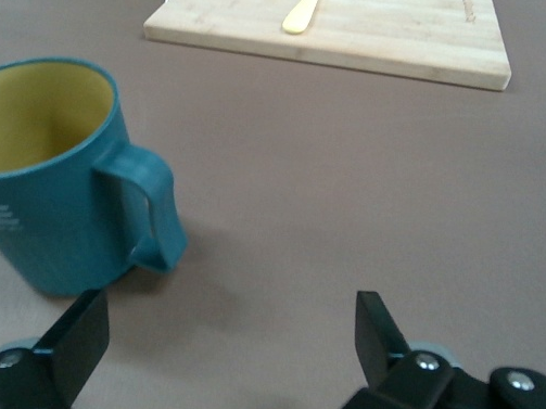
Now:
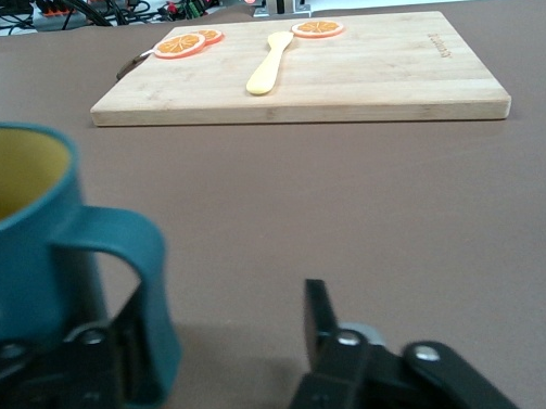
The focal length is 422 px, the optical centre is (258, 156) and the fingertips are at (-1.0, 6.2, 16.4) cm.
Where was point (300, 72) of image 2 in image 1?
[333, 15]
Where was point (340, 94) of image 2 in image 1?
[363, 45]
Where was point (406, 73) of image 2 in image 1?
[428, 33]
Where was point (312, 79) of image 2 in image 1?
[342, 25]
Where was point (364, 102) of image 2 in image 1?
[382, 56]
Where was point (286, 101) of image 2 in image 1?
[315, 44]
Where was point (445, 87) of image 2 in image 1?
[458, 53]
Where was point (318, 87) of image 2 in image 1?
[346, 34]
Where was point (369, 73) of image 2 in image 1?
[395, 27]
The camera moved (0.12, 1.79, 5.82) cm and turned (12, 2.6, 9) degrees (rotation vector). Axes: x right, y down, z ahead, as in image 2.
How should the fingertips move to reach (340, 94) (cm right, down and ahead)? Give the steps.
In image 1: (363, 45)
Lens distortion: small
Corrected for the turn = (363, 45) rotated by (-12, -2.6, -9) degrees = (329, 123)
Shift in y = 123 − 94 = 29 px
Pixels from centre = 123 − 156 = -33 px
Depth = (focal length × move down − pixels from centre × move ahead) ÷ shift = (422 × 1.79 − (-33) × 5.82) ÷ 29 = (755.38 − (-192.06)) ÷ 29 = 947.44 ÷ 29 = 32.7 cm
Right of the camera = (x − centre x) × depth ÷ focal length = (340 − 258) × 32.7 ÷ 422 = 6.4 cm
Down from the camera = (y − centre y) × depth ÷ focal length = (94 − 156) × 32.7 ÷ 422 = -4.8 cm
Offset = (right, down, depth) − fingertips = (6.4, -4.8, 32.7) − (-1.0, 6.2, 16.4) = (7.4, -11.0, 16.3) cm
If I closed now, would that point be between the fingertips? no
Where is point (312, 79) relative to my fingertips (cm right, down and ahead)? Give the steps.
In image 1: (342, 25)
Lens distortion: small
Corrected for the turn = (342, 25) rotated by (-12, -2.6, -9) degrees = (305, 108)
Shift in y = 108 − 79 = 29 px
Pixels from centre = 108 − 156 = -48 px
Depth = (focal length × move down − pixels from centre × move ahead) ÷ shift = (422 × 1.79 − (-48) × 5.82) ÷ 29 = (755.38 − (-279.36)) ÷ 29 = 1034.74 ÷ 29 = 35.7 cm
Right of the camera = (x − centre x) × depth ÷ focal length = (312 − 258) × 35.7 ÷ 422 = 4.6 cm
Down from the camera = (y − centre y) × depth ÷ focal length = (79 − 156) × 35.7 ÷ 422 = -6.5 cm
Offset = (right, down, depth) − fingertips = (4.6, -6.5, 35.7) − (-1.0, 6.2, 16.4) = (5.6, -12.7, 19.3) cm
If I closed now, would that point be between the fingertips? no
